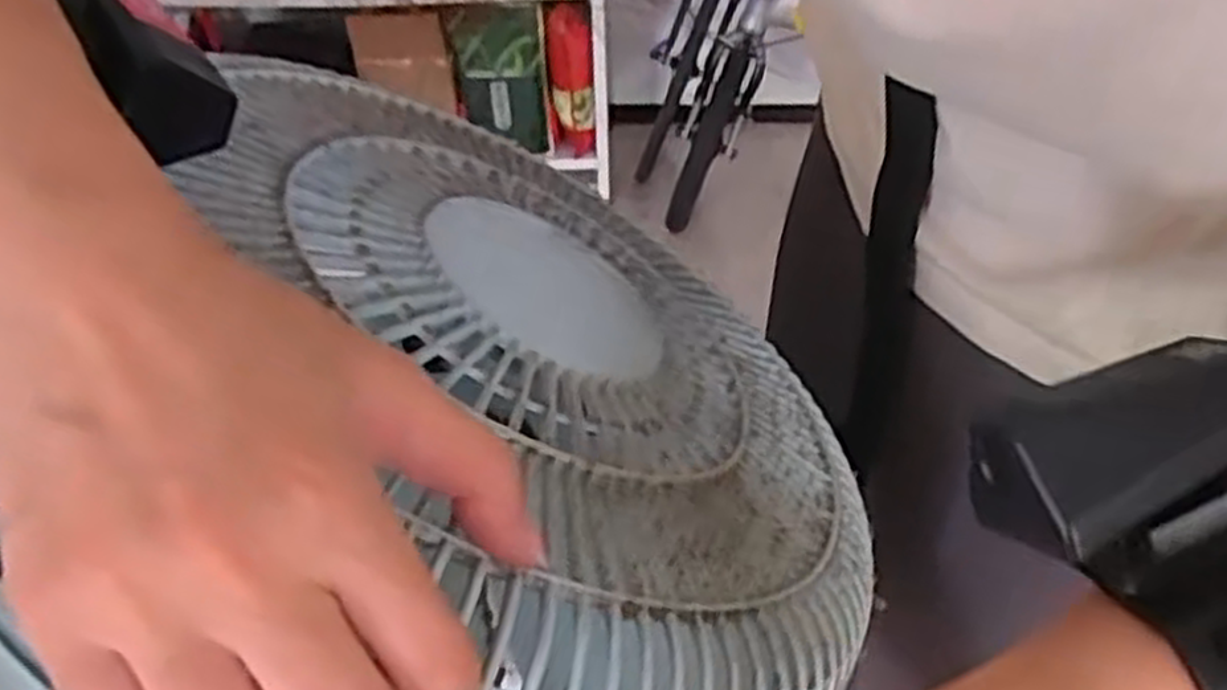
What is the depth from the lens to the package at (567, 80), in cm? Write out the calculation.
Edges: (566, 2), (574, 157)
Physical span parallel to the image plane ≈ 27.3 cm
Apparent span = √((574 − 566)² + (157 − 2)²) = 155 px
Focal length ≈ 1020 px
Distance = focal length × physical span ÷ apparent span = 1020 × 27.3 ÷ 155 = 179.7 cm
